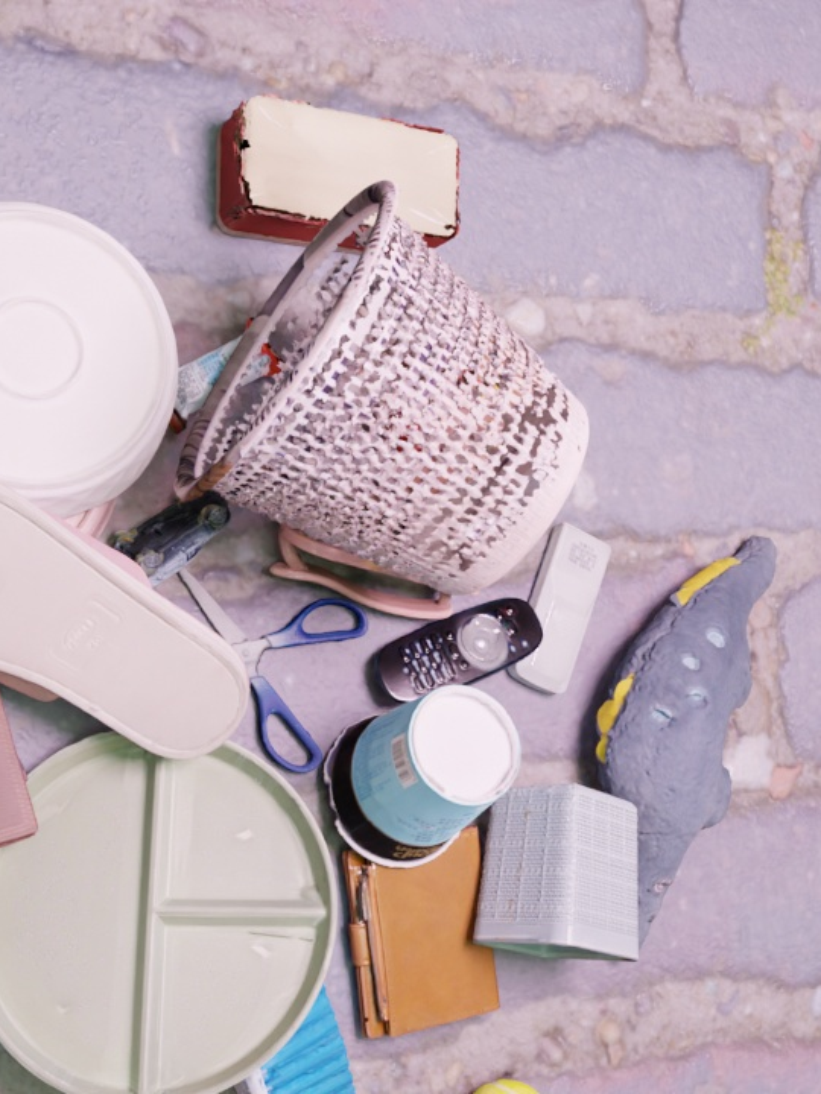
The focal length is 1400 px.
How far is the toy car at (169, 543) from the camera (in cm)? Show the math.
Edges: (123, 554), (225, 501)
Real size across the view: about 7.6 cm
Apparent size = sqrt((225 - 123)^2 + (554 - 501)^2) = 115 px
Distance = focal length * real size / apparent size = 1400 * 7.6 / 115 = 92.5 cm
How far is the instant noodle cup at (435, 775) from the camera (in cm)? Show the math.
Edges: (333, 816), (519, 736)
Real size across the view: about 13.5 cm
Apparent size = sqrt((519 - 333)^2 + (816 - 736)^2) = 202 px
Distance = focal length * real size / apparent size = 1400 * 13.5 / 202 = 93.6 cm
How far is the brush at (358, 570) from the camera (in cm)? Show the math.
Edges: (276, 544), (451, 614)
Real size across the view: about 13.1 cm
Apparent size = sqrt((451 - 276)^2 + (614 - 544)^2) = 188 px
Distance = focal length * real size / apparent size = 1400 * 13.1 / 188 = 97.6 cm
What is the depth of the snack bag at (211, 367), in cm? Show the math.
Edges: (170, 427), (280, 361)
Real size across the view: about 8.8 cm
Apparent size = sqrt((280 - 170)^2 + (427 - 361)^2) = 128 px
Distance = focal length * real size / apparent size = 1400 * 8.8 / 128 = 96.3 cm
